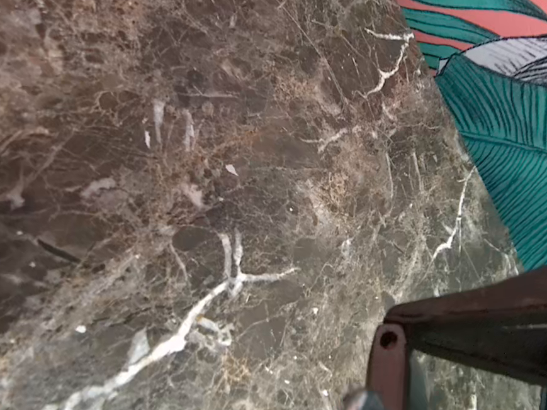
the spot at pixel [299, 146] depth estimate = 30.1 centimeters.
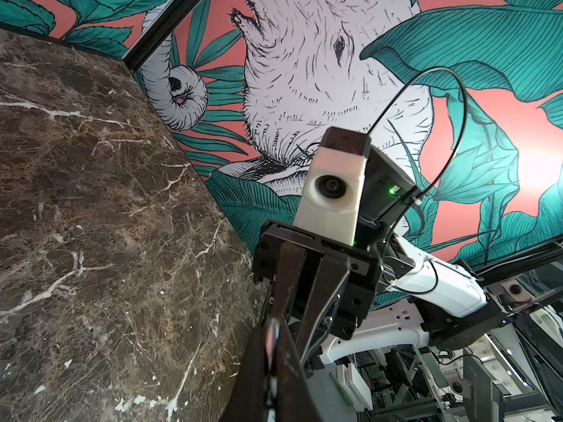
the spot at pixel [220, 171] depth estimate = 73.1 centimeters.
